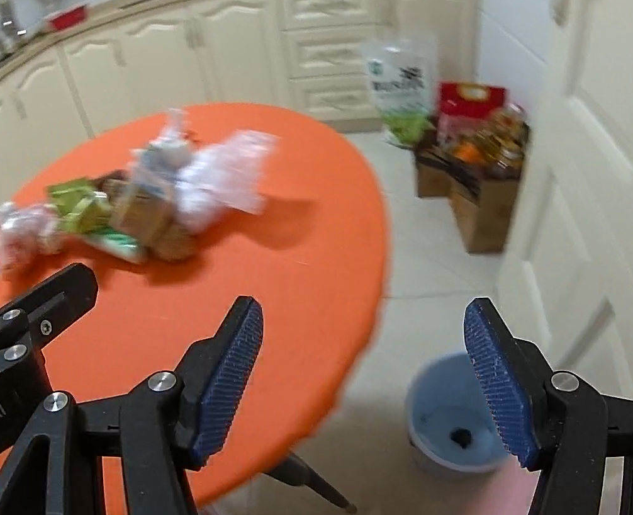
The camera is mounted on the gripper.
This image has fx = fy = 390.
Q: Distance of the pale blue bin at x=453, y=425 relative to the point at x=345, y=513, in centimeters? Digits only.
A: 33.4
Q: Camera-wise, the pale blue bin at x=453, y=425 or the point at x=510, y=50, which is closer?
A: pale blue bin at x=453, y=425
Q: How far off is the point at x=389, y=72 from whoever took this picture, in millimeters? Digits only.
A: 1447
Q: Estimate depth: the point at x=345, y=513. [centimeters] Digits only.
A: 76.3
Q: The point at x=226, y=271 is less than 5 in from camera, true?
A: no
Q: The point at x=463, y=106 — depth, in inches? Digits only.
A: 47.6
